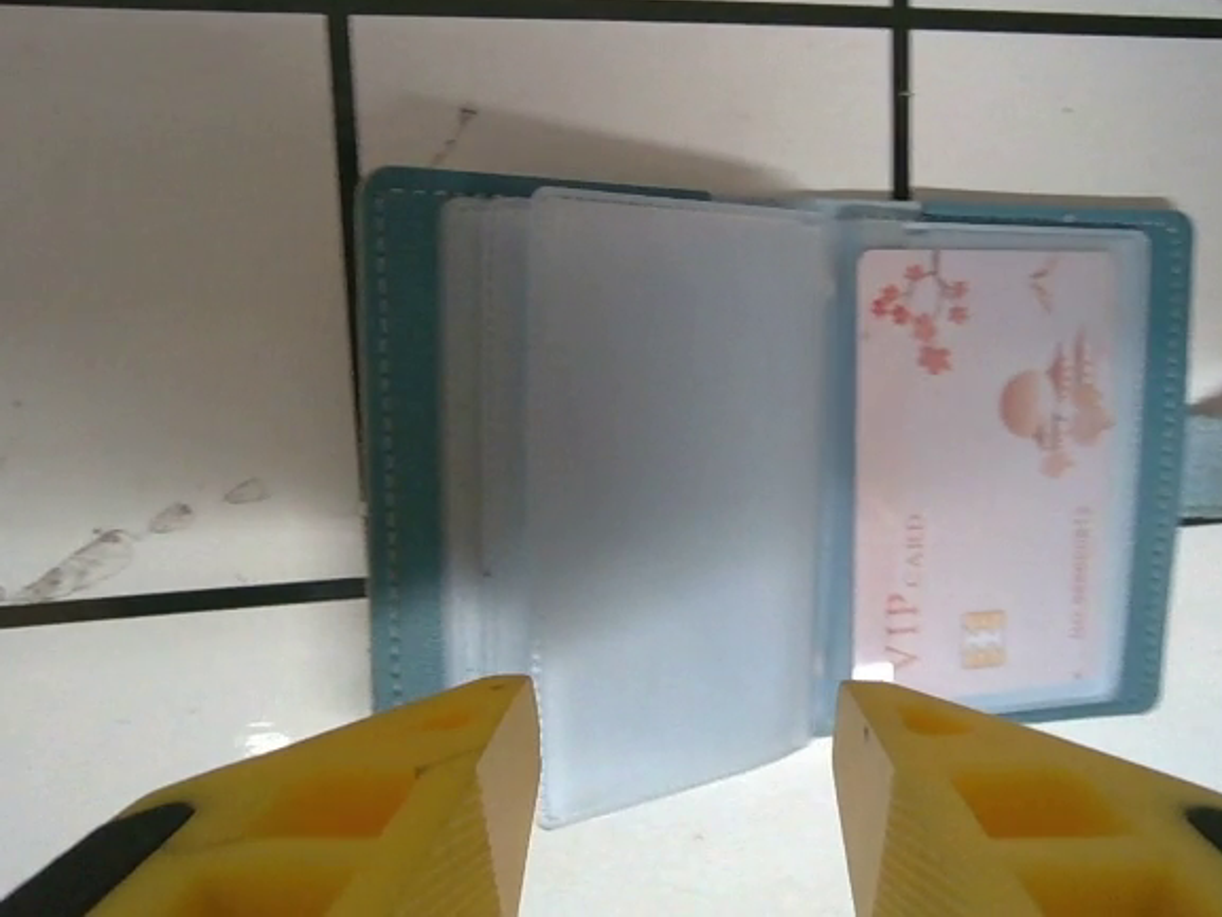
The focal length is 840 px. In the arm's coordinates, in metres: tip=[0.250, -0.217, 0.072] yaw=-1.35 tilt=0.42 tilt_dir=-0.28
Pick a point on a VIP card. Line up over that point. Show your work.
VIP card: pixel (985, 473)
Where the gripper would land: (626, 596)
Offset right in the image ≈ 0.071 m
Offset up in the image ≈ 0.016 m
Image right, in the arm's axes = (cos(yaw), sin(yaw)) = (cos(-1.35), sin(-1.35)) = (0.219, -0.976)
Image up, in the arm's axes = (-sin(yaw), cos(yaw)) = (0.976, 0.219)
Move = offset right × image right + offset up × image up = 0.071 × (0.219, -0.976) + 0.016 × (0.976, 0.219) = (0.031, -0.066) m
Goal = tip + move = (0.250, -0.217) + (0.031, -0.066) = (0.281, -0.283) m
Distance to move = √(0.031² + (-0.066)²) = 0.073 m
Lined up already (within 0.02 m)? 0.073 ≥ 0.02, so no
